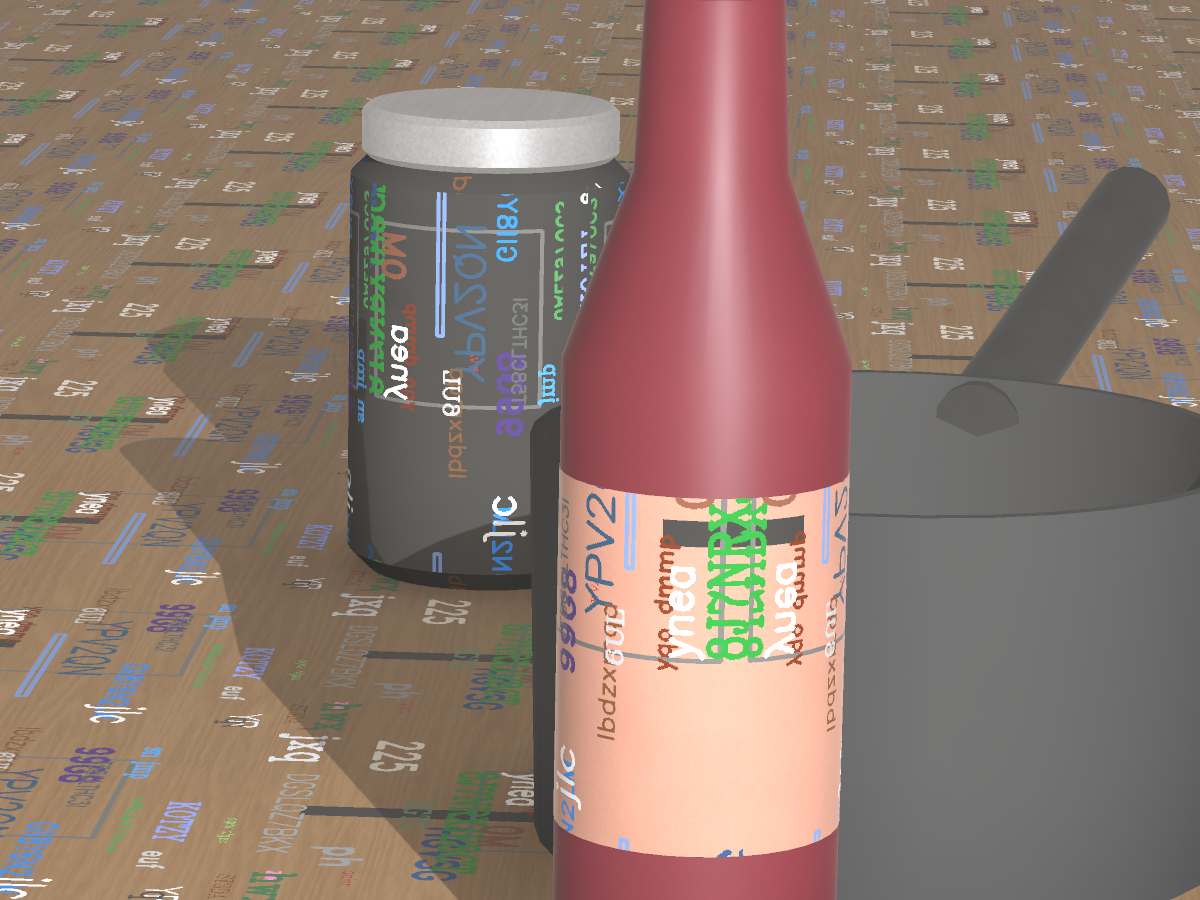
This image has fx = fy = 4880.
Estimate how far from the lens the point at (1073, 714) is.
1.08 metres
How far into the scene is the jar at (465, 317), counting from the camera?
1.37 metres
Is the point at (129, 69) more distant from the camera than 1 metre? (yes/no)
Yes
